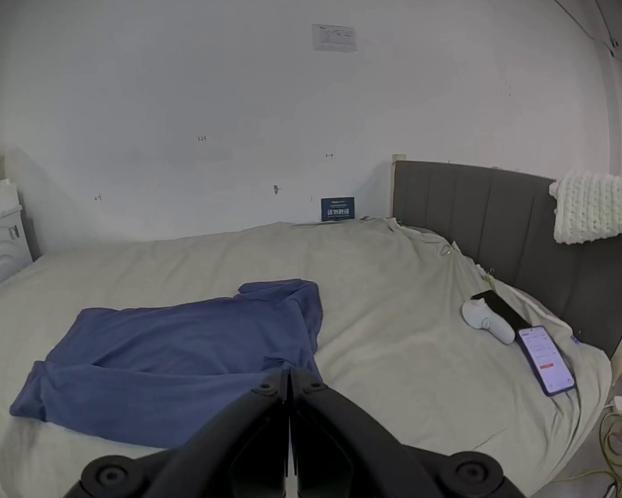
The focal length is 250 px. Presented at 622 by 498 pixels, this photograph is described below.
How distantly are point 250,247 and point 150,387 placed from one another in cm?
64.4

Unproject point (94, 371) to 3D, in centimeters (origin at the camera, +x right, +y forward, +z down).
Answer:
(-38.6, 30.7, 21.8)

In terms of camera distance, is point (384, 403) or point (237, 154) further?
point (237, 154)

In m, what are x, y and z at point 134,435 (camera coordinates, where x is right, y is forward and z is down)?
(-0.238, 0.225, 0.254)

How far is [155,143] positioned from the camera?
1017 mm

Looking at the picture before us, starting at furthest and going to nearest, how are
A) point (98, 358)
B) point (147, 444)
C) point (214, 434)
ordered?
point (98, 358)
point (147, 444)
point (214, 434)

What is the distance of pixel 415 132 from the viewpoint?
1227mm

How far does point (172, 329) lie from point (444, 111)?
5.294 ft

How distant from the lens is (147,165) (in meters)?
1.040

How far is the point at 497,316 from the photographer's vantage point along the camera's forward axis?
0.415 metres

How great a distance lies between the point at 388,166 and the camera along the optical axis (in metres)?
1.261

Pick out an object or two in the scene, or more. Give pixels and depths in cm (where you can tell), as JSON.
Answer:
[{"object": "shirt", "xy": [179, 354], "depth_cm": 38.6}, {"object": "phone", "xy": [547, 359]}, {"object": "grey headboard", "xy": [514, 231], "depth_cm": 50.9}]

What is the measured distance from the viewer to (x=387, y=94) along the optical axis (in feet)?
3.734

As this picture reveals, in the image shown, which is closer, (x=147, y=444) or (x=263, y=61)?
(x=147, y=444)

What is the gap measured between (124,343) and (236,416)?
48.3 centimetres

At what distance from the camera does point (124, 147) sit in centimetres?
98.2

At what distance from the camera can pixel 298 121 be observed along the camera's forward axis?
112.2 centimetres

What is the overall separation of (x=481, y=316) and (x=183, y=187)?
1263mm
